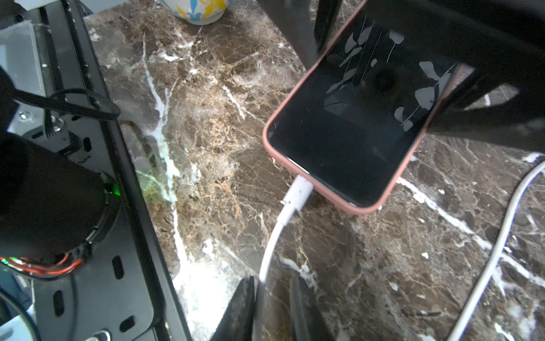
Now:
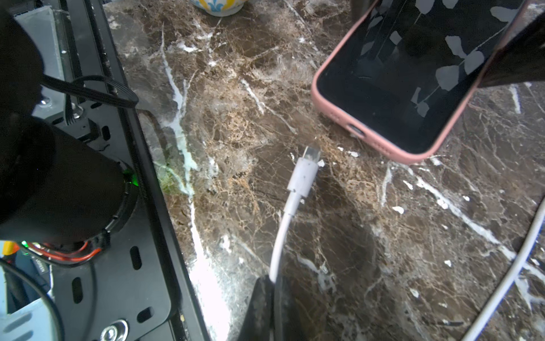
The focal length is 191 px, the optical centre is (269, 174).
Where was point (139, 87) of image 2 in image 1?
[121, 97]
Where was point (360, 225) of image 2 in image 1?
[340, 223]
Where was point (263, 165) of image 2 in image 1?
[245, 169]
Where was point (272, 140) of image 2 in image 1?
[253, 144]
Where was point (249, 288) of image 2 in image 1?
[232, 291]
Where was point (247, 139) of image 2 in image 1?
[229, 144]
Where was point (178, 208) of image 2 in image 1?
[160, 215]
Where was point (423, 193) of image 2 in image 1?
[400, 188]
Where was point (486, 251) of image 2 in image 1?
[461, 241]
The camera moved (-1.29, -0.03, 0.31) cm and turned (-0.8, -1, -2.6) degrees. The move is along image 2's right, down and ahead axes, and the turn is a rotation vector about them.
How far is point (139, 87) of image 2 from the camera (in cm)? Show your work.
In image 1: (121, 97)
Lens distortion: small
Corrected for the turn = (121, 97) rotated by (0.8, 1, 2.6) degrees = (129, 88)
Shift in x = 129 - 139 = -10 px
Pixels from centre = 129 - 269 = -140 px
Depth = (focal length * move right - pixels from centre * move ahead) / shift = (191 * (-1.29) - (-140) * 0.31) / (-10) = (-246.39 - (-43.4)) / (-10) = -202.99 / (-10) = 20.3 cm
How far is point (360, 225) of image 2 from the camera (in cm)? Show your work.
In image 1: (340, 223)
Lens distortion: small
Corrected for the turn = (340, 223) rotated by (0.8, 1, 2.6) degrees = (341, 224)
Shift in x = 341 - 360 = -19 px
Pixels from centre = 341 - 269 = 72 px
Depth = (focal length * move right - pixels from centre * move ahead) / shift = (191 * (-1.29) - 72 * 0.31) / (-19) = (-246.39 - 22.32) / (-19) = -268.71 / (-19) = 14.1 cm
